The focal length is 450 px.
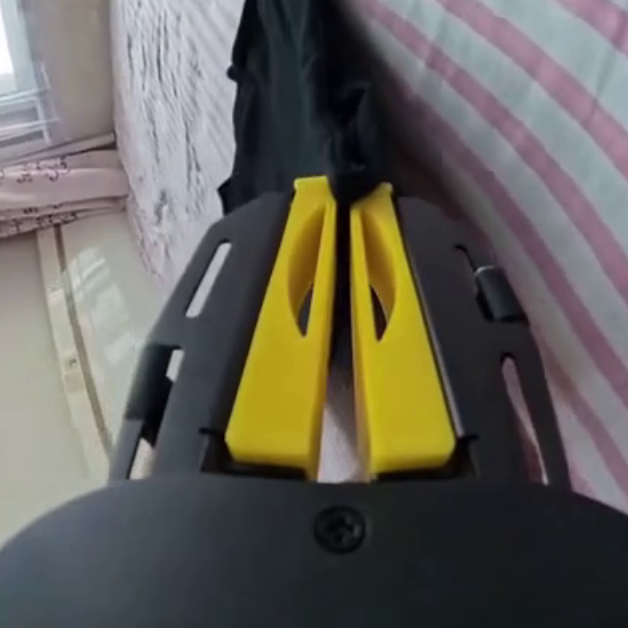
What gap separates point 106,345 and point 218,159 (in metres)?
1.665

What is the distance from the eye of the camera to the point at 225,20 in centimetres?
48.6

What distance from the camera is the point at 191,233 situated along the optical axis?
1.151 meters

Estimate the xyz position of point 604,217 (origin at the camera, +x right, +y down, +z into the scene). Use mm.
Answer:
(130, -37, 172)

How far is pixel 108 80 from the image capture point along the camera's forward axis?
1941mm

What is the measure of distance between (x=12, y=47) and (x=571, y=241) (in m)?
2.585

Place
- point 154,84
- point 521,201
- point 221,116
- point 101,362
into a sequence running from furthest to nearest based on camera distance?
1. point 101,362
2. point 154,84
3. point 221,116
4. point 521,201

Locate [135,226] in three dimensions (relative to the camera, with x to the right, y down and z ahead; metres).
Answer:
(-0.988, -0.438, 2.344)

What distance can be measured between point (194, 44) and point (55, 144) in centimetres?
197.9

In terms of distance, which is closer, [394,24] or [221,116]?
[394,24]

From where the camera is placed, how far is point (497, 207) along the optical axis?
235mm

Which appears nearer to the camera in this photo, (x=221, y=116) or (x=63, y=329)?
(x=221, y=116)

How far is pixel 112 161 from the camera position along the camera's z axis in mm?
2215

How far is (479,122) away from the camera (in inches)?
8.58

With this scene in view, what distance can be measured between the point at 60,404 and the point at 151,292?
2.330ft

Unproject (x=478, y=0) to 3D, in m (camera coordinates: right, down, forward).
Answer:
(0.083, -0.152, 0.176)

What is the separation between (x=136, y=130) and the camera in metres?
1.524

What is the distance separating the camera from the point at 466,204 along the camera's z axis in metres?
0.258

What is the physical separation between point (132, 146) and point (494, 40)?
72.95 inches

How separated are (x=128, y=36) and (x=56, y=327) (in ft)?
4.931

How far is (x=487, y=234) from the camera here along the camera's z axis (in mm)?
253

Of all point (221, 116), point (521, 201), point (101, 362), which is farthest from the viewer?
point (101, 362)

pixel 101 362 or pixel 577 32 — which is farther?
pixel 101 362
